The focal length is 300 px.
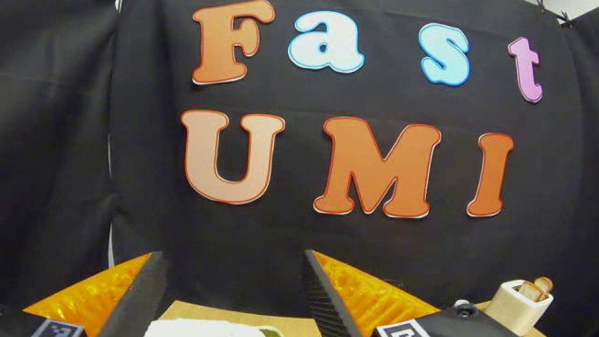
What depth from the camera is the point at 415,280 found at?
84.0 cm

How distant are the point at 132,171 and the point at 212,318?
62.8cm

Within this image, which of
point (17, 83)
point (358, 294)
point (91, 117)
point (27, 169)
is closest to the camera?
point (358, 294)

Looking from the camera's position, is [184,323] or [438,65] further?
[438,65]

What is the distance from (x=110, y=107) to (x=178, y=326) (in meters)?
0.865

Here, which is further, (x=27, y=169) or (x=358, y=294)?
(x=27, y=169)

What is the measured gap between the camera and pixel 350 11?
2.622ft

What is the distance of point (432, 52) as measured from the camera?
0.790 m

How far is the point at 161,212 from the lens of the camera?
0.948m

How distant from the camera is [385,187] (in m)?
0.830

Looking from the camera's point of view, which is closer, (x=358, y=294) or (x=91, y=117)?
(x=358, y=294)

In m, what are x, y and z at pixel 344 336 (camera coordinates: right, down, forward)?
(0.019, 0.064, 0.084)

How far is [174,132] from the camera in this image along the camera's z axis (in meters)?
0.922

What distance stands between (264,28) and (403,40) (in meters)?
0.444

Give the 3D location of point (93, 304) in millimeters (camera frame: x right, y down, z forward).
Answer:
(-66, 57, 73)

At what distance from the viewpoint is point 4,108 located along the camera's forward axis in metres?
0.398

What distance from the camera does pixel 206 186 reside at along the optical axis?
35.53 inches

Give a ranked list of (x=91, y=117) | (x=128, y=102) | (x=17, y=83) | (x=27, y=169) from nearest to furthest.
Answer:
(x=17, y=83) < (x=27, y=169) < (x=91, y=117) < (x=128, y=102)

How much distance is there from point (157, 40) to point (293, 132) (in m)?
0.632

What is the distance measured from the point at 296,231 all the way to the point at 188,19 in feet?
2.873

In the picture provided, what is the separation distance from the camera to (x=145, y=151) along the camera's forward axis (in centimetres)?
92.1

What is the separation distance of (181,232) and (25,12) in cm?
93.0

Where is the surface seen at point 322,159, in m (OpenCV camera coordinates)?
(0.067, -0.027, 0.845)
